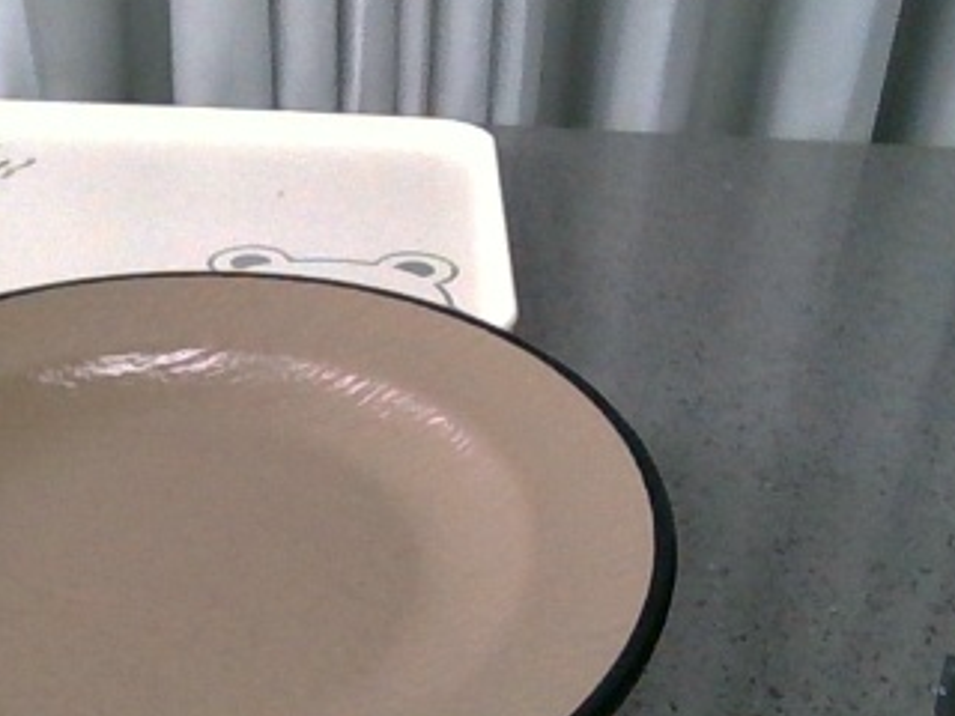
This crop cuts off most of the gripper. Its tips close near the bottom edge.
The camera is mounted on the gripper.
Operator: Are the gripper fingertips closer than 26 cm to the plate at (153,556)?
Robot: yes
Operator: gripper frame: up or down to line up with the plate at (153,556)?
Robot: down
